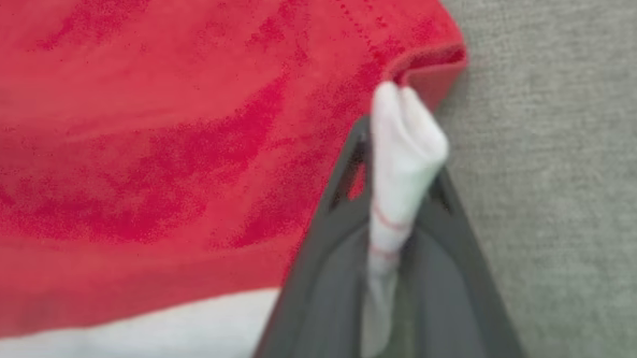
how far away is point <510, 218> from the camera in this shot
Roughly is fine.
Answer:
around 9 cm
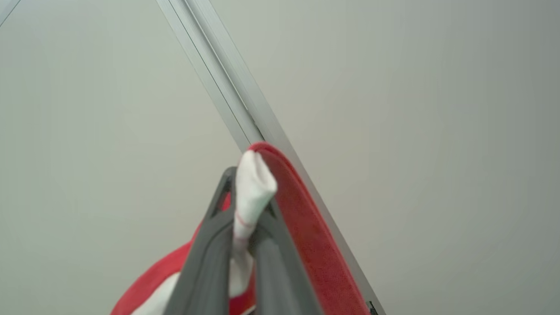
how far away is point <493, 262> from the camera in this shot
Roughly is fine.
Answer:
around 35 cm
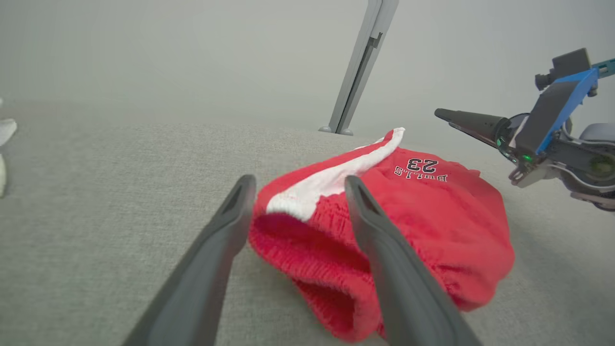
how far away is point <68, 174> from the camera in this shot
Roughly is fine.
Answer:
around 18 cm
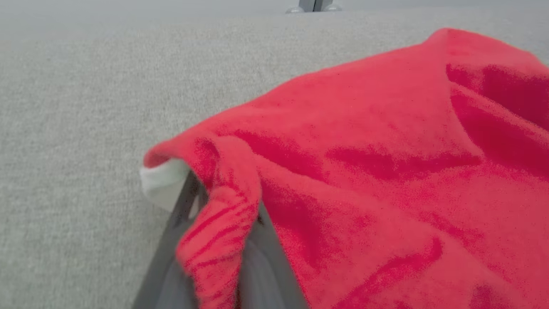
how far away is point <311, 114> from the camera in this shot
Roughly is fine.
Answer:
around 15 cm
